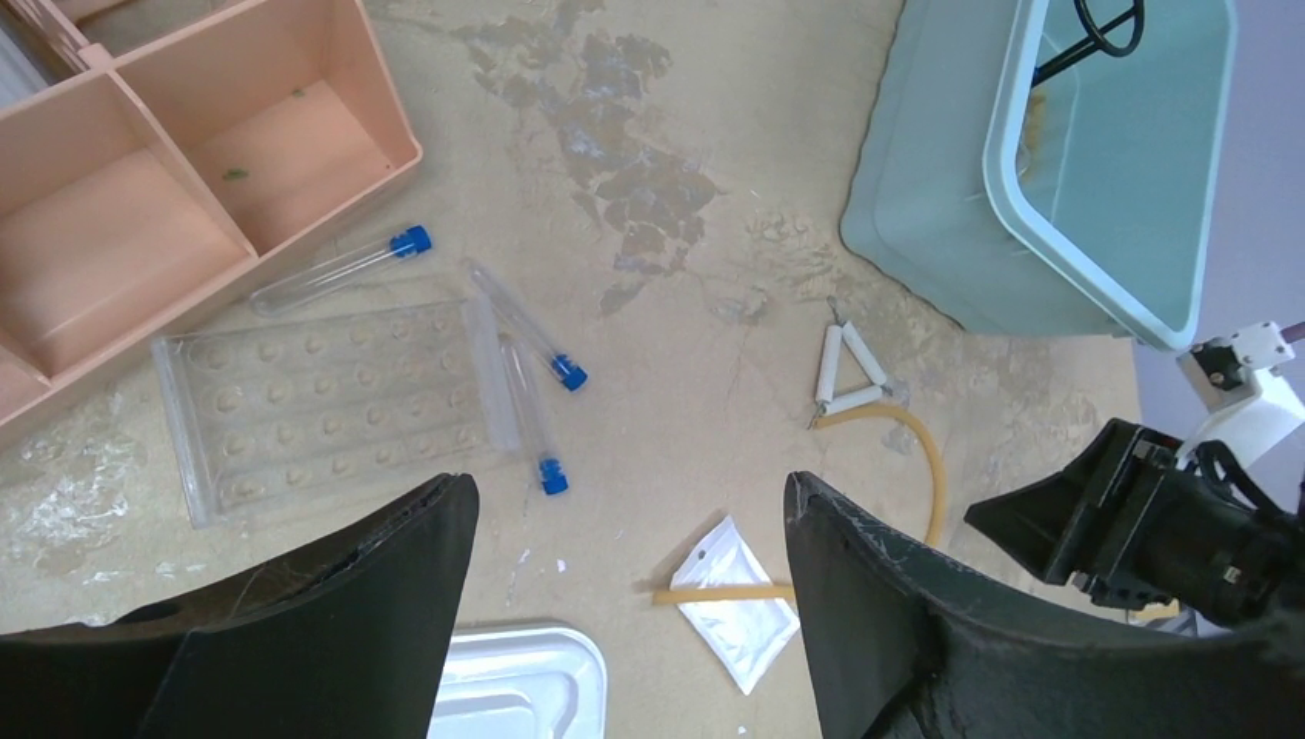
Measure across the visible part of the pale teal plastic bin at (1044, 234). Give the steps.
Real size ≈ 23.2 cm
Opposite edges: (868, 137), (1213, 180)
Apparent size = √((1213 − 868)² + (180 − 137)²) = 348 px
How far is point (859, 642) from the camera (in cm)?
9.5
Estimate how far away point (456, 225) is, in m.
0.340
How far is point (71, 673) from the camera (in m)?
0.046
